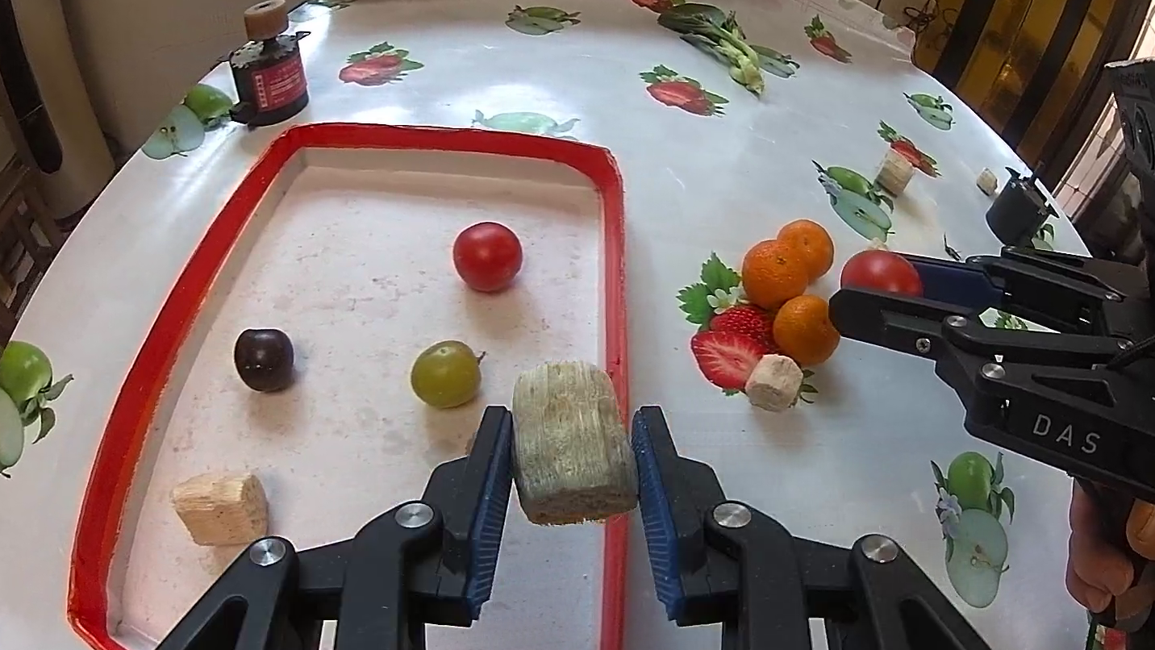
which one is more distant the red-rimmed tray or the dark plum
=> The red-rimmed tray.
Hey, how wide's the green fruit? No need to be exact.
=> About 0.03 m.
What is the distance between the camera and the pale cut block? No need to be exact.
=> About 0.10 m.
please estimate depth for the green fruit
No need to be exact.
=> About 0.18 m.
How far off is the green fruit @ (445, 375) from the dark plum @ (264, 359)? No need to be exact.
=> About 0.08 m.
